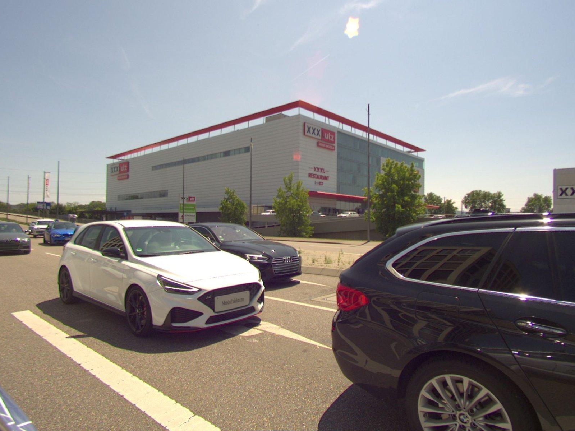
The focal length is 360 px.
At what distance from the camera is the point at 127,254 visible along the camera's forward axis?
4840 mm

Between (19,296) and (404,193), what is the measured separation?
32017 millimetres

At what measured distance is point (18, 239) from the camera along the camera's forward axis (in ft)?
50.7

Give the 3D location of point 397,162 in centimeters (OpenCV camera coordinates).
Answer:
(1039, -491, 3406)

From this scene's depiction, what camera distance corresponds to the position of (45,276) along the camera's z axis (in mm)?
9487

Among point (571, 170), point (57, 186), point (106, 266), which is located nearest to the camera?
point (106, 266)

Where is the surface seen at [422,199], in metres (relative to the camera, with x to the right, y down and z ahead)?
(12.91, -1.49, 34.45)

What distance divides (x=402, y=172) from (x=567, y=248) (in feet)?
111

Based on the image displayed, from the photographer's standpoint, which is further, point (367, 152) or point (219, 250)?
point (367, 152)

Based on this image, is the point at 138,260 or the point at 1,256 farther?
the point at 1,256

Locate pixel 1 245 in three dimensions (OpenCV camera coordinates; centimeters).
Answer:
(-1212, 125, 1493)

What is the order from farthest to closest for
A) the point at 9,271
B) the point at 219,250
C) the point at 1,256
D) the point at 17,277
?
1. the point at 1,256
2. the point at 9,271
3. the point at 17,277
4. the point at 219,250

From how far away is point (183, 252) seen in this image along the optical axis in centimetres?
509

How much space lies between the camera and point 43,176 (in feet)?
240

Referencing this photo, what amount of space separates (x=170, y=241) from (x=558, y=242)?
18.6 feet

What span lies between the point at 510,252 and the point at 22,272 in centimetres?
1201

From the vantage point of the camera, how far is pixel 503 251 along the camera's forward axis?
198cm

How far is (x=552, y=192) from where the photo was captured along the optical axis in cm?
3083

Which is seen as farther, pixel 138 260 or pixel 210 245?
pixel 210 245

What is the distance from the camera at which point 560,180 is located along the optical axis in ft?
100

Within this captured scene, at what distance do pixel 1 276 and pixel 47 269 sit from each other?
1.36m

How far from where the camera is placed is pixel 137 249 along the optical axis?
16.5 ft

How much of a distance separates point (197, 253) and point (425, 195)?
3301 centimetres
